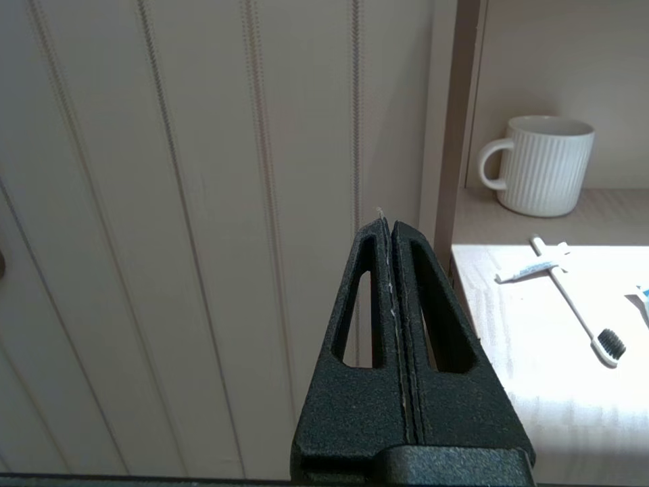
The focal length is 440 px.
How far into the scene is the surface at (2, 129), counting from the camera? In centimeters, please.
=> Approximately 55.7 centimeters.
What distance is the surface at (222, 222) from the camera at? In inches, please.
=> Looks like 23.4 inches.
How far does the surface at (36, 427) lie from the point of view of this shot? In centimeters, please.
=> Somewhere near 82.3 centimeters.
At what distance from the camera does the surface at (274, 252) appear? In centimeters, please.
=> About 61.1 centimeters.
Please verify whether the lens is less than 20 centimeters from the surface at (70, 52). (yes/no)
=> No.
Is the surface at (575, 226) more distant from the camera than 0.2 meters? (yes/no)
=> Yes.
